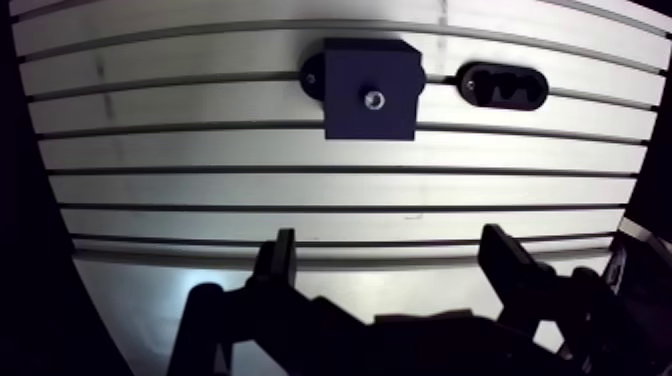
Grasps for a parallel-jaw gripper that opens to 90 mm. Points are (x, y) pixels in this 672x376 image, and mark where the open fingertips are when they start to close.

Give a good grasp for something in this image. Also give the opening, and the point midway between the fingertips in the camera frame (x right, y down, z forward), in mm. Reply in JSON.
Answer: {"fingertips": [[502, 116], [508, 61]], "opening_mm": 58, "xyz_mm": [185, -103, 344]}

